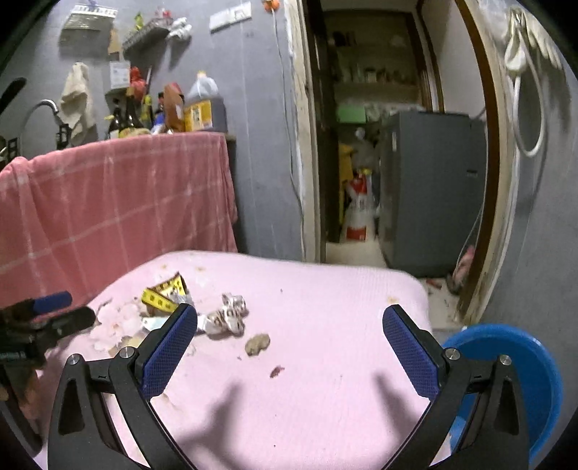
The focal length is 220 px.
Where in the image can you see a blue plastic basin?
[520, 365]

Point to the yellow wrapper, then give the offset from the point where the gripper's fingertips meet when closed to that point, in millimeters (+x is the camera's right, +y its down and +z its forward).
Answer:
[163,295], offset (-144, 26, 94)

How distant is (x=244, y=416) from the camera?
0.381 feet

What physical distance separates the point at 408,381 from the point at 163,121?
82.0 centimetres

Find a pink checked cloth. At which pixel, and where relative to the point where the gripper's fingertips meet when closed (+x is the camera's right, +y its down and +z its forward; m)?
(108, 203), offset (-0.308, -0.102, 0.159)

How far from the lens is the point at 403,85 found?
51.74 inches

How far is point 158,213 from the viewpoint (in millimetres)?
408

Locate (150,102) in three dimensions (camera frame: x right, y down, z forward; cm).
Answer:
(-55.7, -56.5, 64.9)

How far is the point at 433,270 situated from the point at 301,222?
0.817m

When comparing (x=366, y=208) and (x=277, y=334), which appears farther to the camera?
(x=366, y=208)

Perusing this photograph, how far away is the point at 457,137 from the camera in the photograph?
27.99 inches

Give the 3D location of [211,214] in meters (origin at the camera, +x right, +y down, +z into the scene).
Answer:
(-0.204, -0.072, 0.576)

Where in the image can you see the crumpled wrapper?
(228,318)

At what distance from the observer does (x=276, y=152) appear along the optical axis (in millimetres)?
650

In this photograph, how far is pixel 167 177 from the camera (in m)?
0.417

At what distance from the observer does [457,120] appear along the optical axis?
67.7 cm

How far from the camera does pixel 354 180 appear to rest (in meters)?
1.468

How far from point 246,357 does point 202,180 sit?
1.551ft

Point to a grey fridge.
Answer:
(430, 188)

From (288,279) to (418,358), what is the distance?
9.08 inches

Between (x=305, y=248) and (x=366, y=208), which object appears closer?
(x=305, y=248)

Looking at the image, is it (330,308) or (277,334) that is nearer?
(277,334)
